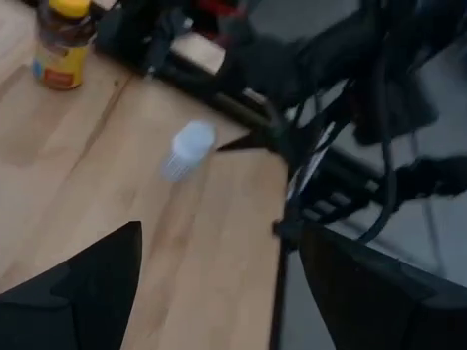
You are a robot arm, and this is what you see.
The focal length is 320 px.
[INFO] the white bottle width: 5.0 centimetres
